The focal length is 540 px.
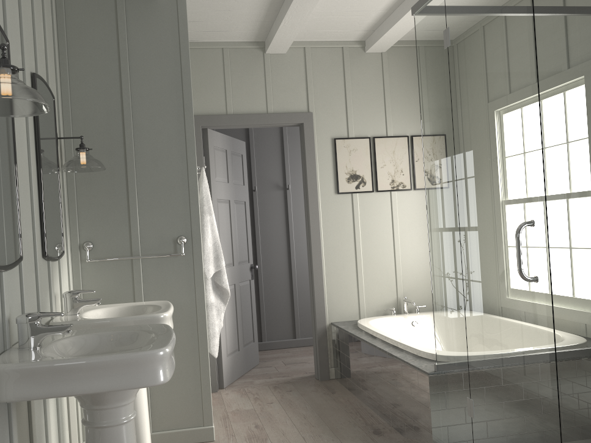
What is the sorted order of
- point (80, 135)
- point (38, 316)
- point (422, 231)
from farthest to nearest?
point (422, 231), point (80, 135), point (38, 316)

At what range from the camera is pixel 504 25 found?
2.16 m

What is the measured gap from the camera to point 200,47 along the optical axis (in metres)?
4.27

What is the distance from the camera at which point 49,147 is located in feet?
8.38

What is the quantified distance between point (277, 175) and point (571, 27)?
4.05 meters

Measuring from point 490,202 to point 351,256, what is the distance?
227 centimetres

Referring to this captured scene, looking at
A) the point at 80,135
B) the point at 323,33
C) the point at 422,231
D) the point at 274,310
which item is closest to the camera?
the point at 80,135

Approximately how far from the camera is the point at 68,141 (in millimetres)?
3059

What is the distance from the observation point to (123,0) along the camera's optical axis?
3157 millimetres

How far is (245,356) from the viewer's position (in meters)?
4.76

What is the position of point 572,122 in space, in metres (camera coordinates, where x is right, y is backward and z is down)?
(0.90, -1.85, -0.32)

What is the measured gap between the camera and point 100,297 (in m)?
3.08

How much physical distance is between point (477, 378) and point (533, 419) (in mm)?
374

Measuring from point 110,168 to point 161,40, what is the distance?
831mm

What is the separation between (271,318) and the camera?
5.68 metres

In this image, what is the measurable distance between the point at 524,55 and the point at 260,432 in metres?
2.52

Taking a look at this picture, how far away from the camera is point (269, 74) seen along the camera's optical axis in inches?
173

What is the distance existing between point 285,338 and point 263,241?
1060 millimetres

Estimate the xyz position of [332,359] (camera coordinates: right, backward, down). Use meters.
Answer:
(0.30, -4.46, 1.14)

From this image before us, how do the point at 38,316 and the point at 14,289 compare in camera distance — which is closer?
the point at 38,316

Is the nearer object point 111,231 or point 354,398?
point 111,231

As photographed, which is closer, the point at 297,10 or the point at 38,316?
the point at 38,316

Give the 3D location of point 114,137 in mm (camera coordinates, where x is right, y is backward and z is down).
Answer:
(-1069, -3133, -500)
